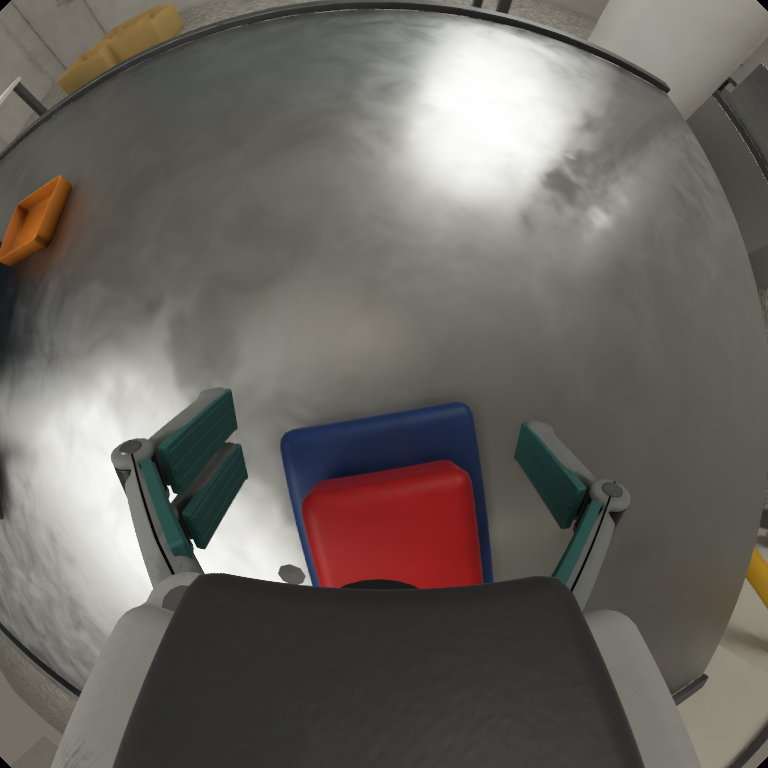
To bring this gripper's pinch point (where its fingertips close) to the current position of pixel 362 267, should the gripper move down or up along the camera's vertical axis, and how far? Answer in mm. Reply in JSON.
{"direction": "up", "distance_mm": 99}

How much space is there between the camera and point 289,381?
192mm

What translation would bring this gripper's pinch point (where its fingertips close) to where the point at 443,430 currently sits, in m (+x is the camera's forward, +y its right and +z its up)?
(0.021, 0.031, 0.001)

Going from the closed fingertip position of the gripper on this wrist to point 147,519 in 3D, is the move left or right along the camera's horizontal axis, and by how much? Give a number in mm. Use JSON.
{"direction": "left", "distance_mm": 48}

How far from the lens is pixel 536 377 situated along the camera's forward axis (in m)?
0.20

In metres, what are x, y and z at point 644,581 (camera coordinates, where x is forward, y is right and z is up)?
(0.183, 0.234, -0.177)

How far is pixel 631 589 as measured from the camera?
0.598 ft

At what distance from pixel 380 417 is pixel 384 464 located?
23 millimetres

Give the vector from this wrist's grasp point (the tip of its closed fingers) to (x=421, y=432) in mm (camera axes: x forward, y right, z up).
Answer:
(21, 20, 0)

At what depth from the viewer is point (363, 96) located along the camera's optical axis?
0.701ft

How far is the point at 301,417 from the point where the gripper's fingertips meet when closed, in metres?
0.08

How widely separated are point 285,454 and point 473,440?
0.09m

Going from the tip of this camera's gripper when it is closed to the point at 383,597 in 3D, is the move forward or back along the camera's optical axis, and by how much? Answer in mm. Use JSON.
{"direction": "back", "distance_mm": 111}

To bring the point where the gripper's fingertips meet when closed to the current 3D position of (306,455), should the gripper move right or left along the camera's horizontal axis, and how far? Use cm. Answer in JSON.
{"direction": "left", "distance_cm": 3.5}

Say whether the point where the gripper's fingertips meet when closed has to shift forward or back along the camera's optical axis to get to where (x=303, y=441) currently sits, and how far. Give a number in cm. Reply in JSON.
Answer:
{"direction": "forward", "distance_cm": 2.0}

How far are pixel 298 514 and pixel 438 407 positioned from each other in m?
0.09

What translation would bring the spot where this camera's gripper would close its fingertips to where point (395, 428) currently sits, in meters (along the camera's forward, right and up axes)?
(0.021, 0.008, 0.002)

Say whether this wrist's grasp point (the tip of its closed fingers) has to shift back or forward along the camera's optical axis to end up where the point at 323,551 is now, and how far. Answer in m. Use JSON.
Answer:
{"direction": "back", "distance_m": 0.018}

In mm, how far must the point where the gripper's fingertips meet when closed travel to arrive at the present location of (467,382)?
86

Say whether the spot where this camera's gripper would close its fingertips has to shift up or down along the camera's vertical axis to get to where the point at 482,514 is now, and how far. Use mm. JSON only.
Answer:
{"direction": "down", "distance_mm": 43}
